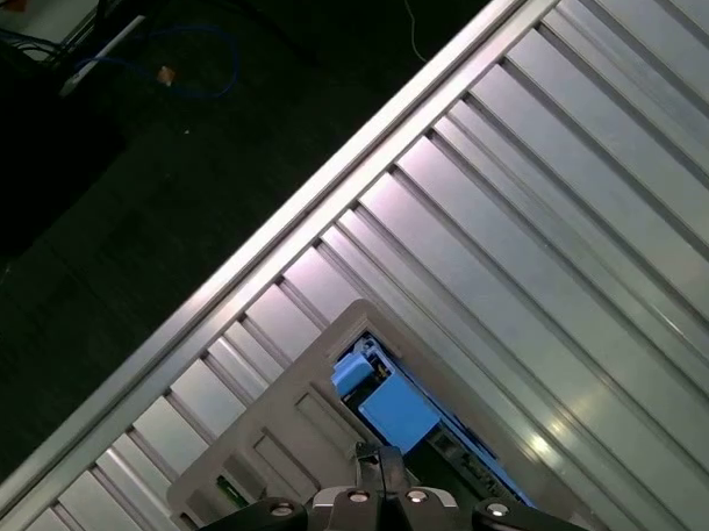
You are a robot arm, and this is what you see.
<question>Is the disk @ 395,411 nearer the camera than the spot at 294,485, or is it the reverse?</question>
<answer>the disk @ 395,411</answer>
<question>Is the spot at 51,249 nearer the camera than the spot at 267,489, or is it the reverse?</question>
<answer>the spot at 267,489</answer>
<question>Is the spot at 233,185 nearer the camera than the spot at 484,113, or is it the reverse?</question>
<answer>the spot at 484,113</answer>
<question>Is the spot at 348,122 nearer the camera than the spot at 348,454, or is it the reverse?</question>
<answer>the spot at 348,454</answer>
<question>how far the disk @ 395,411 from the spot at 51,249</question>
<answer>1252mm</answer>
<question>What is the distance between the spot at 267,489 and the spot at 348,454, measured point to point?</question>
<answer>63mm</answer>
